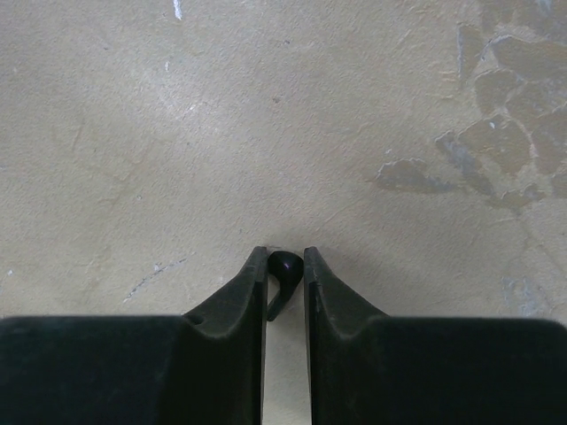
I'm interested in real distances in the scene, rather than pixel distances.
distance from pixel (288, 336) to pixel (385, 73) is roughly 12.1 cm
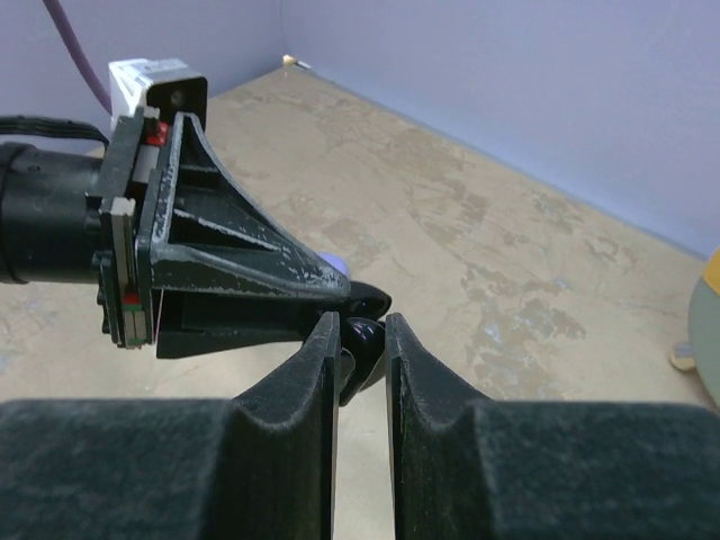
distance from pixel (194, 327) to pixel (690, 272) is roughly 50.8 cm
